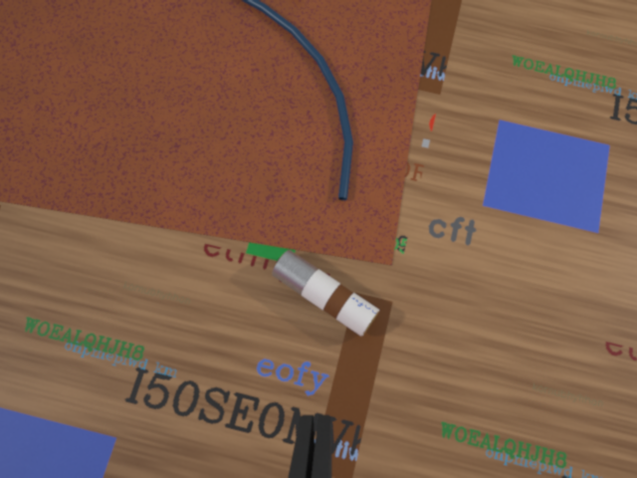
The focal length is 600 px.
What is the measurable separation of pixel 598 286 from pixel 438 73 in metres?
0.135

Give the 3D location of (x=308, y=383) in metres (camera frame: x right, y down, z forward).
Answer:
(-0.004, 0.065, 0.271)

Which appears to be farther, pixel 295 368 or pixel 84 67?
pixel 84 67

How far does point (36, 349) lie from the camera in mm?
280

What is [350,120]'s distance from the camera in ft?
1.010

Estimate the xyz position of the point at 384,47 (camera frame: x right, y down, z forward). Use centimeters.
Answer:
(3.5, -10.2, 32.0)

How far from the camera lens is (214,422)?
0.879 ft

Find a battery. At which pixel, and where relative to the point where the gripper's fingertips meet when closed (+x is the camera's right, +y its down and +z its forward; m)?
(324, 292), offset (0.003, -0.013, 0.152)

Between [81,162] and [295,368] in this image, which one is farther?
[81,162]

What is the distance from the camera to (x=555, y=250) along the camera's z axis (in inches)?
11.22

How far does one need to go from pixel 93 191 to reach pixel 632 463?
0.911ft

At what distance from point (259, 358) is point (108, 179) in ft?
0.378

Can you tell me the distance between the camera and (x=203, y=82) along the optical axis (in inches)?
12.48

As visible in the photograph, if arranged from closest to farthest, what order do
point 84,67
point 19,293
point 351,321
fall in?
point 351,321
point 19,293
point 84,67

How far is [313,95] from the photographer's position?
1.027 feet

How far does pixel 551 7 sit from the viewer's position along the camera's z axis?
1.067ft

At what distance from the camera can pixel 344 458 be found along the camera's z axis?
0.261 m
